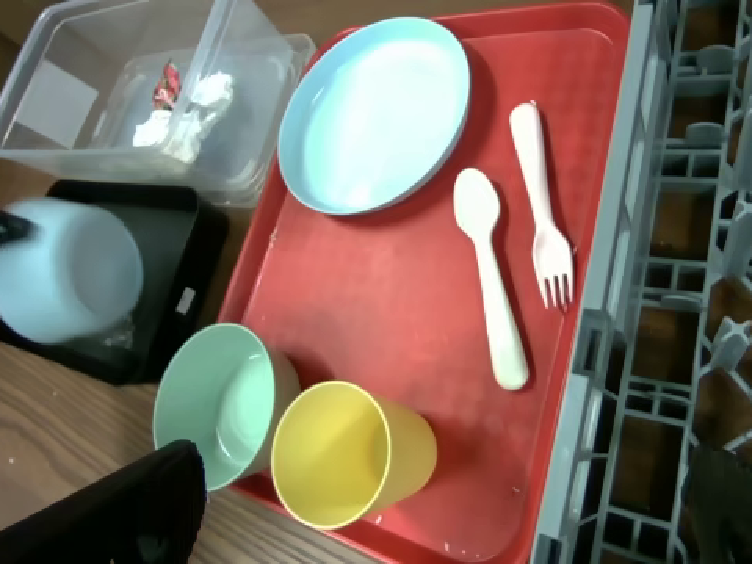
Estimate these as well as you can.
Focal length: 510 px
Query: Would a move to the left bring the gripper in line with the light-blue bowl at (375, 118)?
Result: yes
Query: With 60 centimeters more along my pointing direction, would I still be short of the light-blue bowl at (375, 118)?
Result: no
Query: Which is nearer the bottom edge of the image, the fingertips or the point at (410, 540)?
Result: the point at (410, 540)
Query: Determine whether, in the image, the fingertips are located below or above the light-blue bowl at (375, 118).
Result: below
